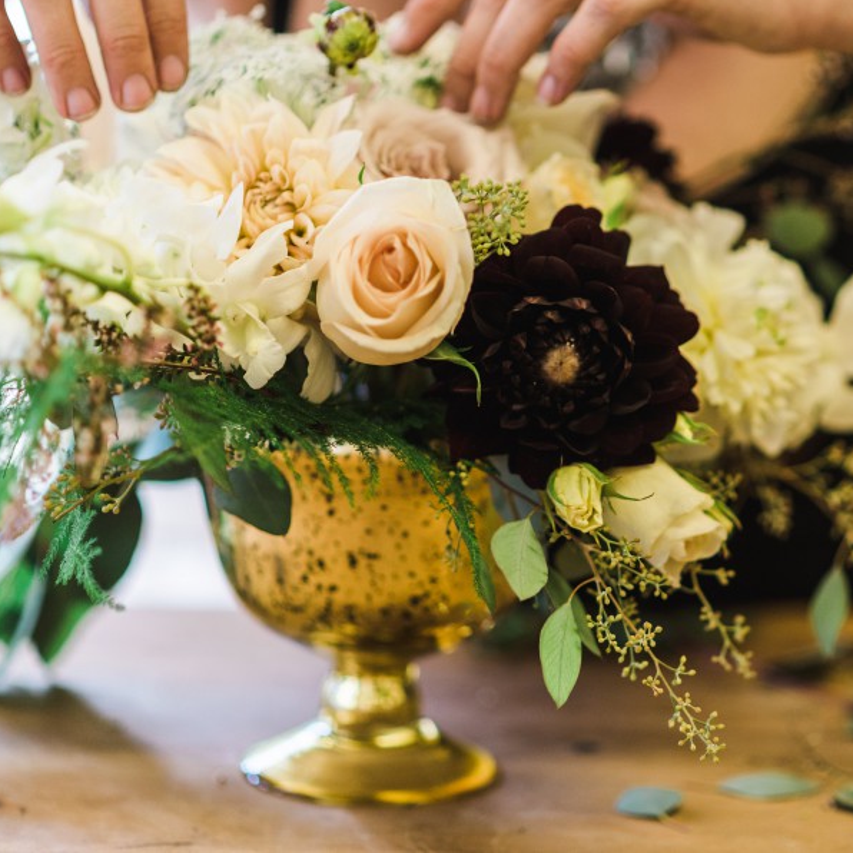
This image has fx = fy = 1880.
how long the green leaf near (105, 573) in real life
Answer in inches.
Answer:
3.1 inches
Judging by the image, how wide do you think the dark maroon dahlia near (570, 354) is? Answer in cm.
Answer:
9.5 centimeters
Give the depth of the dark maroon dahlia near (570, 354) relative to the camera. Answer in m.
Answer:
0.677 meters
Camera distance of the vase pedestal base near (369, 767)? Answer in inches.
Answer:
30.2 inches
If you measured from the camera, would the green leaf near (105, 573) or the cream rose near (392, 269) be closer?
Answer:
the cream rose
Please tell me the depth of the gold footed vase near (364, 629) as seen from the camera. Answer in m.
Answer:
0.750 meters
